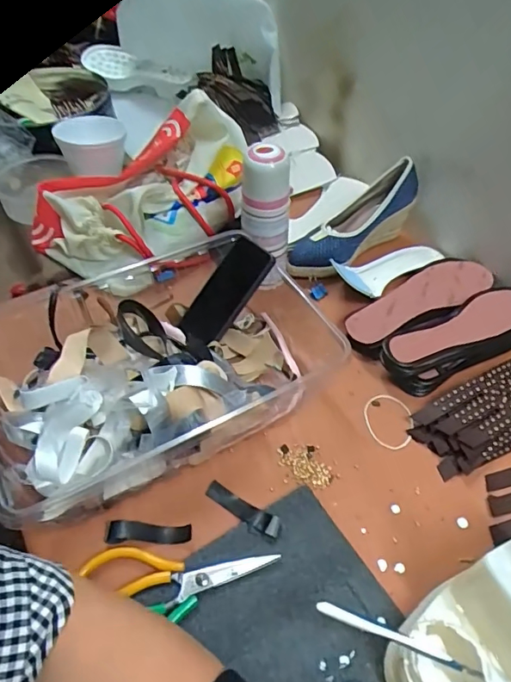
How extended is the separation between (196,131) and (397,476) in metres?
0.586

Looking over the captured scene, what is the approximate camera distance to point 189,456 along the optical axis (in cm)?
54.7

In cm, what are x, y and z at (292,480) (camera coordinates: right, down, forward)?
(4.0, 15.4, 55.2)

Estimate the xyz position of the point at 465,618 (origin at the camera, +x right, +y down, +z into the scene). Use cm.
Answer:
(18.3, 24.1, 43.5)

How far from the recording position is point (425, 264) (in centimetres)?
73.8

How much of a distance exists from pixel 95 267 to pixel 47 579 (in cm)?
51.4

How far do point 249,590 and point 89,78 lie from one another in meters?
1.043

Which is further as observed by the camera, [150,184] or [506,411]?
[150,184]

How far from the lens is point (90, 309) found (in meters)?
0.685

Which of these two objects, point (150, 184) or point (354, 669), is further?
point (150, 184)

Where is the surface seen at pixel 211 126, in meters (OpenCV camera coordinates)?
(-0.068, -0.331, 0.770)

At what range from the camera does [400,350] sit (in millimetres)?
614

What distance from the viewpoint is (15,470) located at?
0.501m

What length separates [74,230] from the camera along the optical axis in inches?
28.70

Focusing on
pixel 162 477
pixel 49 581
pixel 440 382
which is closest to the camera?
pixel 49 581

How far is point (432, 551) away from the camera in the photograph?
510 millimetres

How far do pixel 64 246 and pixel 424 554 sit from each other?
62.9cm

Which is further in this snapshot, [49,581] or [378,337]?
[378,337]

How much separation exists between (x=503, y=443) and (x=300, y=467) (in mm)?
234

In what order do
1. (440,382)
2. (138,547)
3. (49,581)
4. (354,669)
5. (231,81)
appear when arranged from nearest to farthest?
(49,581) → (354,669) → (138,547) → (440,382) → (231,81)

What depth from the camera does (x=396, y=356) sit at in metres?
0.612

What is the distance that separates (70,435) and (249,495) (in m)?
0.197

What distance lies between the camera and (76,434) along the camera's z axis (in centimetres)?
50.7
